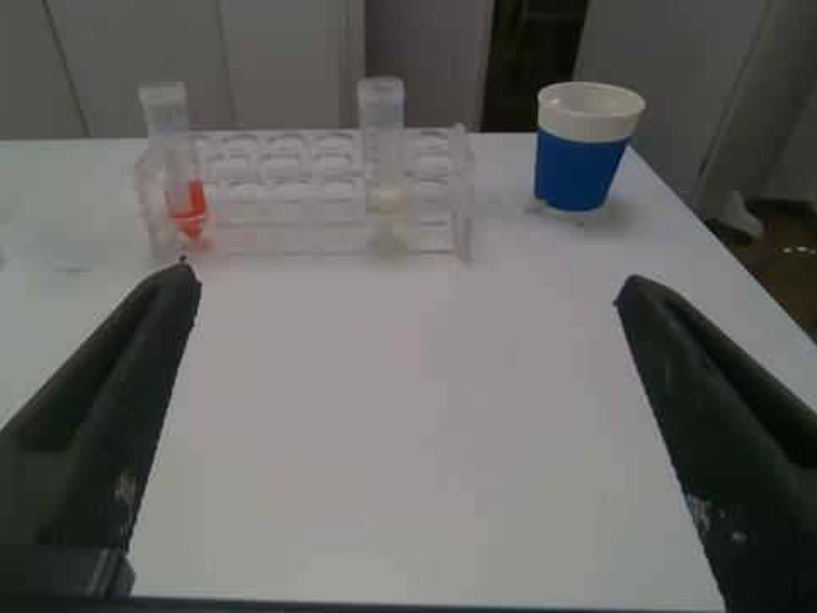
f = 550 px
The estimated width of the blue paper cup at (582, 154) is 6.4 centimetres.
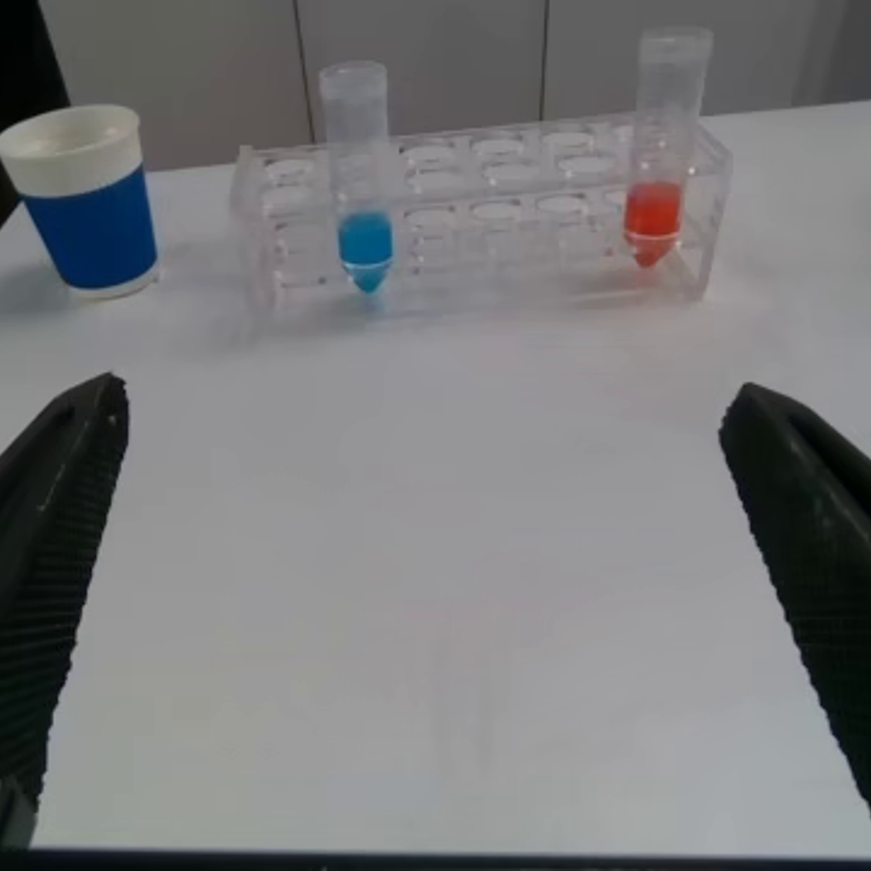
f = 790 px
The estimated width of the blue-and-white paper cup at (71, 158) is 6.3 centimetres.
